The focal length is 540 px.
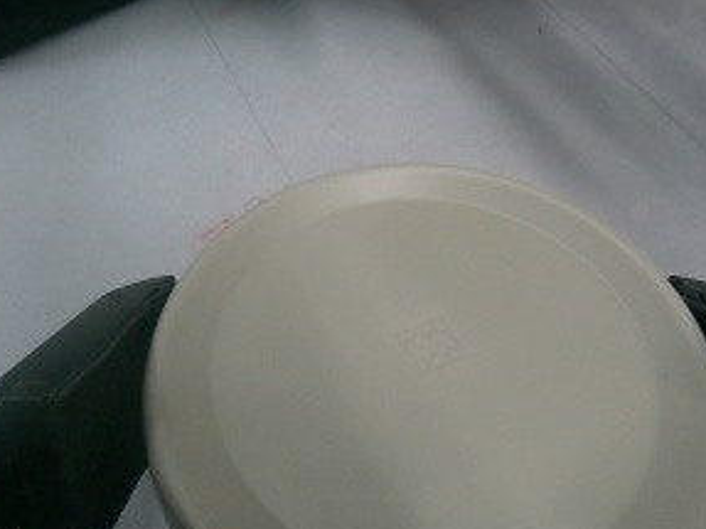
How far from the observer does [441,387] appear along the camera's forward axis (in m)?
0.070

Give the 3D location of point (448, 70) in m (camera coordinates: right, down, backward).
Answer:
(0.026, -0.052, -0.142)

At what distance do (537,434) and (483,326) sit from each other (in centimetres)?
1.6

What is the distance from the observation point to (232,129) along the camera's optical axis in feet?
0.447

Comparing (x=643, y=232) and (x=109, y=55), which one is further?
(x=109, y=55)

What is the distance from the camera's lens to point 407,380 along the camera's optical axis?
71 mm

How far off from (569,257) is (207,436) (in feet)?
0.190

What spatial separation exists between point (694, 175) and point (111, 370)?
12.6 centimetres

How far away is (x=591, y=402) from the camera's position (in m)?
0.069

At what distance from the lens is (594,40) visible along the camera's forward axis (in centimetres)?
14.5

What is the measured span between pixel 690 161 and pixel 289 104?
0.098 meters

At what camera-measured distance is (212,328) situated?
0.075 meters

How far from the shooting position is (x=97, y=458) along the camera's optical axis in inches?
2.63

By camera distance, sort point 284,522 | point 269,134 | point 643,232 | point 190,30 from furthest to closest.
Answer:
point 190,30, point 269,134, point 643,232, point 284,522

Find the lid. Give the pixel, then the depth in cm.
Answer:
(439, 382), 7.1 cm

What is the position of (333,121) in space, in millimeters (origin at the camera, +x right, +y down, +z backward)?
(-5, -36, -136)

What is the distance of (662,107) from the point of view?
131mm

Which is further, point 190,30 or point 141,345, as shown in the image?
point 190,30
